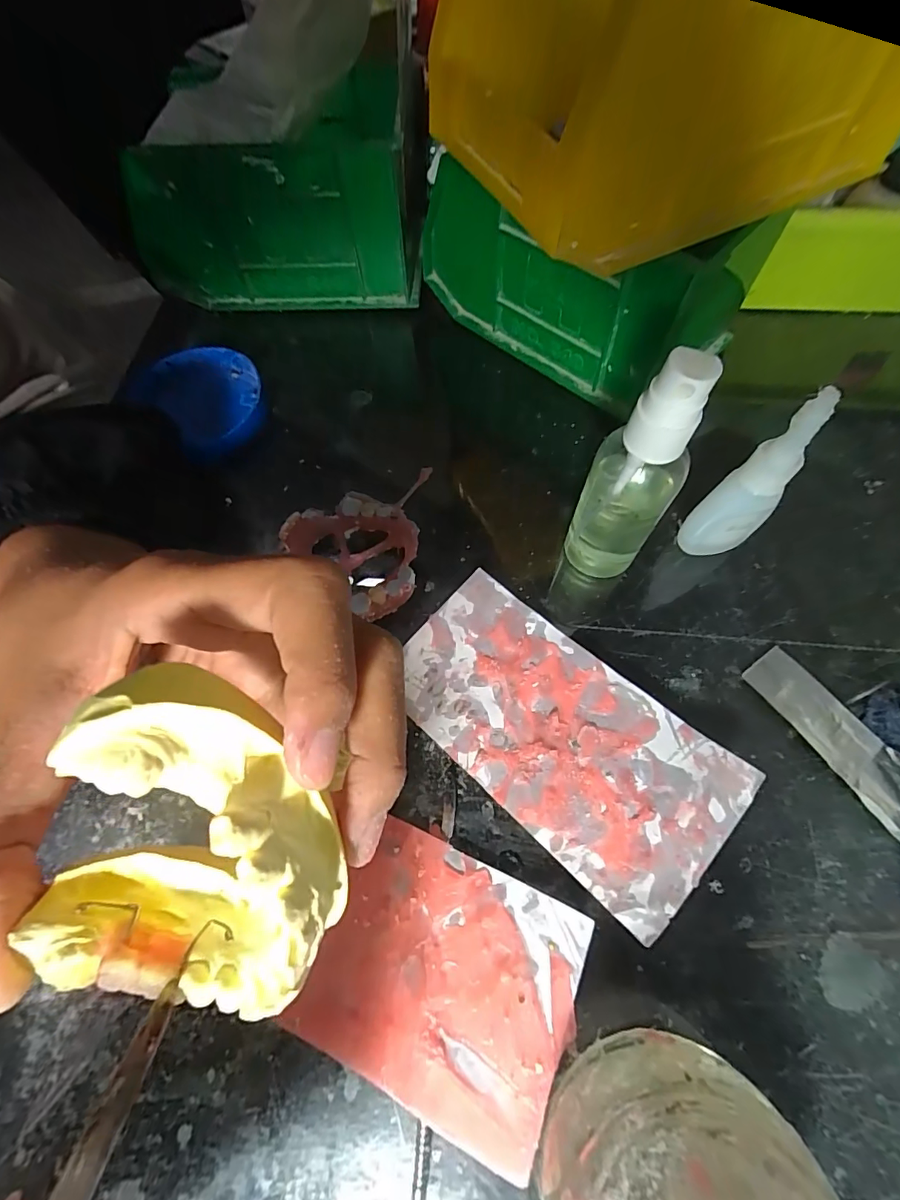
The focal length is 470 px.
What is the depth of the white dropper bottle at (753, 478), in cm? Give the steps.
Endpoints: (840, 393), (683, 552)
True size ≈ 9.4 cm
Apparent size = √((840 − 683)² + (552 − 393)²) = 223 px
Depth = focal length × true size / apparent size = 470 × 9.4 / 223 = 19.8 cm
